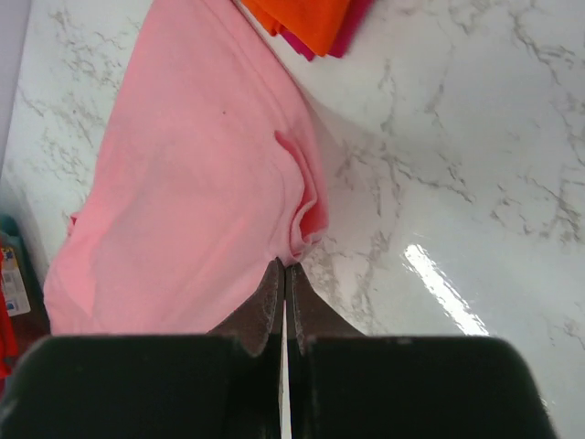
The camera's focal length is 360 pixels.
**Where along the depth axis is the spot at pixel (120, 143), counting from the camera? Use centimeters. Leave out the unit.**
37.1

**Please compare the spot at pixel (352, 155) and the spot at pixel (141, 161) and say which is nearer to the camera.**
spot at pixel (352, 155)

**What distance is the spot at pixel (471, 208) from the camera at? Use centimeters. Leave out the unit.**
19.1

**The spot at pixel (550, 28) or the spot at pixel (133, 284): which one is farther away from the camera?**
spot at pixel (133, 284)

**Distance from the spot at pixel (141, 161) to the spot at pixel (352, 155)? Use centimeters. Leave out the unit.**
22.5

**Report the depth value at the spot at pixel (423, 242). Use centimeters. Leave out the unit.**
20.9

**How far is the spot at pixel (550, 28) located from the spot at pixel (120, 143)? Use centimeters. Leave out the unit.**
36.3

